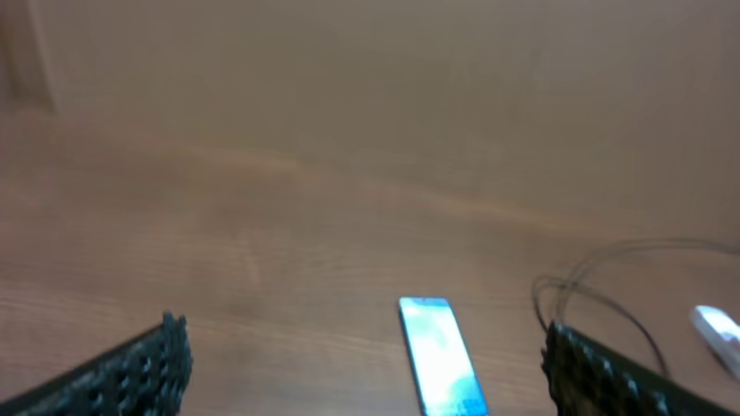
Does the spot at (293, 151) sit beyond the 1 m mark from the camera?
nope
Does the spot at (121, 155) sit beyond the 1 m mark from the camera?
nope
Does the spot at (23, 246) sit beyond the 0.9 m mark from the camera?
nope
